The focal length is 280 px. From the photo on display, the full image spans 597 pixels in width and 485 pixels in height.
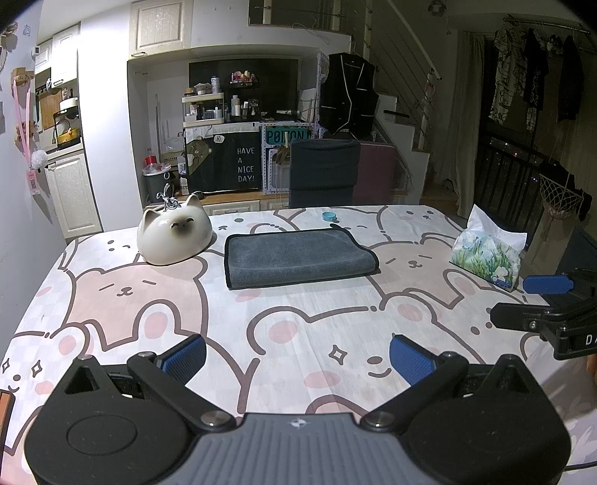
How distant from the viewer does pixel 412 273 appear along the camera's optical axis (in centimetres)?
56.6

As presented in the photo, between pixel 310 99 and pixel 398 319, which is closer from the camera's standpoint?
pixel 398 319

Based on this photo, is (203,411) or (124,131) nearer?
(203,411)

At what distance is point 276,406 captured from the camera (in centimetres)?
32.1

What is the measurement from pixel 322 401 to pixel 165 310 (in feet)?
0.997

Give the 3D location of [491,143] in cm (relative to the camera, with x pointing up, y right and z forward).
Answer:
(142.7, 213.9, 227.8)

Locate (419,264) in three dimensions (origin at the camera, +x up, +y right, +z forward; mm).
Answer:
(19, 277, 595)

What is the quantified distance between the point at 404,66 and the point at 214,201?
2.040 metres

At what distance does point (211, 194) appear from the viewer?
7.207ft

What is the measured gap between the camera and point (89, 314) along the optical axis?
0.414 meters

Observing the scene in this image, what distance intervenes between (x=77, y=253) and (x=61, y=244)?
0.575 m

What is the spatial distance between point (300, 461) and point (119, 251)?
707 millimetres

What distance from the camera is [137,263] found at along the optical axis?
1.819 feet

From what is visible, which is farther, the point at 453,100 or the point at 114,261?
the point at 453,100

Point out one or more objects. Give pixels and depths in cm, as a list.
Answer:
- white cat-shaped ceramic bowl (174, 235): 53.1 cm
- grey towel (299, 258): 57.1 cm
- small blue tape roll (329, 215): 75.5 cm
- dark chair (323, 174): 136.8 cm
- tissue pack (487, 257): 52.8 cm
- bear-print tablecloth (261, 336): 41.6 cm

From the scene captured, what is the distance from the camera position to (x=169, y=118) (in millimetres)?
2028

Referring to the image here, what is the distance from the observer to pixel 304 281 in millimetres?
526

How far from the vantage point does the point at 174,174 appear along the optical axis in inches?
85.42
